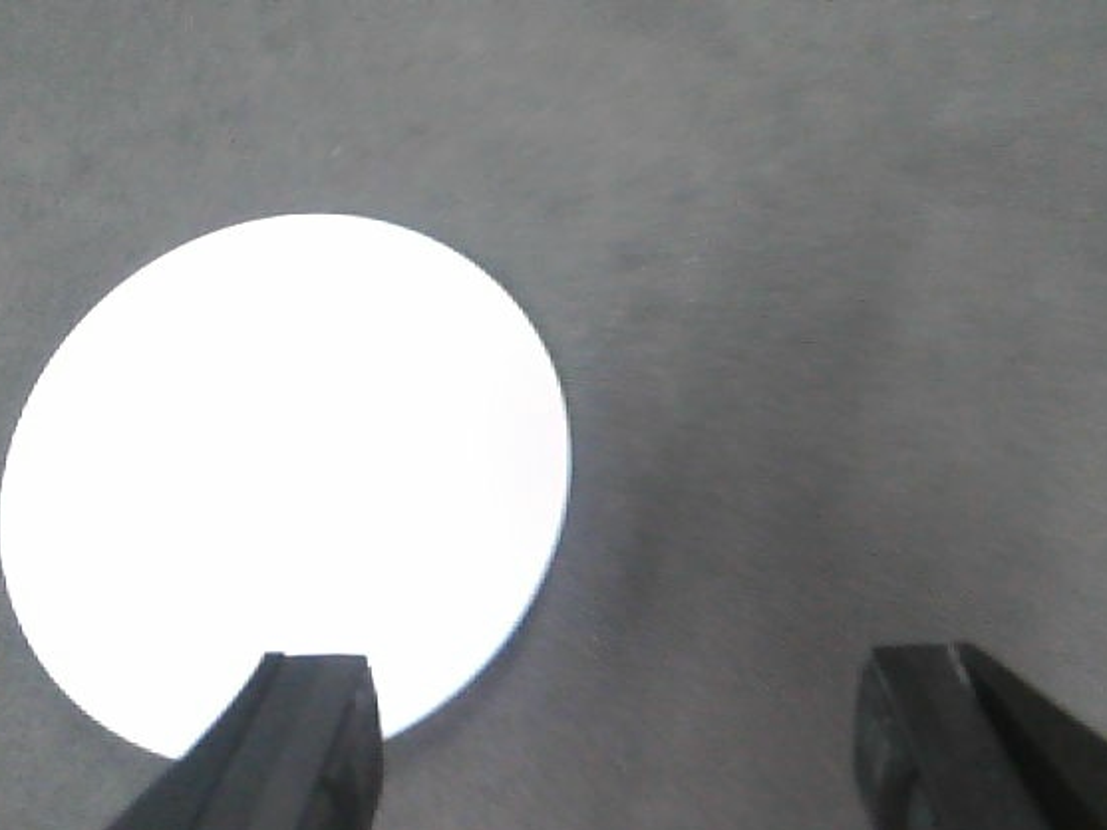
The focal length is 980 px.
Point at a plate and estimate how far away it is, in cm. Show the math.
Position in the image: (283, 479)
Edge pixels: (0, 509), (569, 452)
Span in pixels = √((569 − 0)² + (509 − 452)²) = 572 px
Actual span ≈ 19.0 cm
Distance from the camera = focal length × actual span ÷ span in pixels = 980 × 19.0 ÷ 572 = 32.6 cm
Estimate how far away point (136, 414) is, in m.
0.342
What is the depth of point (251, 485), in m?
0.332
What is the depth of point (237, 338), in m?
0.348
